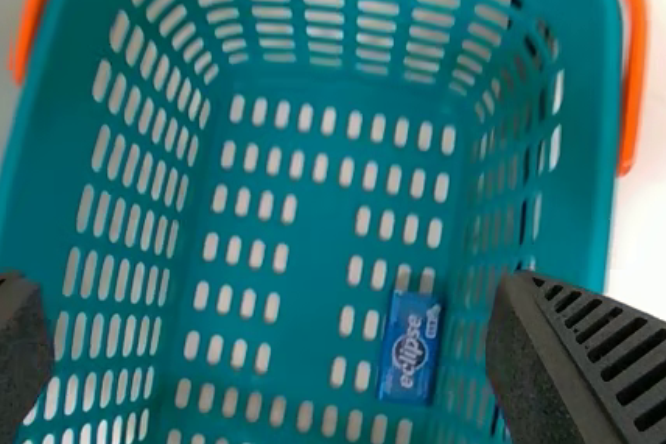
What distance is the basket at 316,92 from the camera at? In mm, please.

roughly 460 mm

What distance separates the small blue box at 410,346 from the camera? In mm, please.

roughly 415 mm

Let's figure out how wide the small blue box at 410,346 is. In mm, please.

roughly 39 mm

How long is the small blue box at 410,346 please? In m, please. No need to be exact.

roughly 0.07 m

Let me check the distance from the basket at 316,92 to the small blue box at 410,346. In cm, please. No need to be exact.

roughly 20 cm

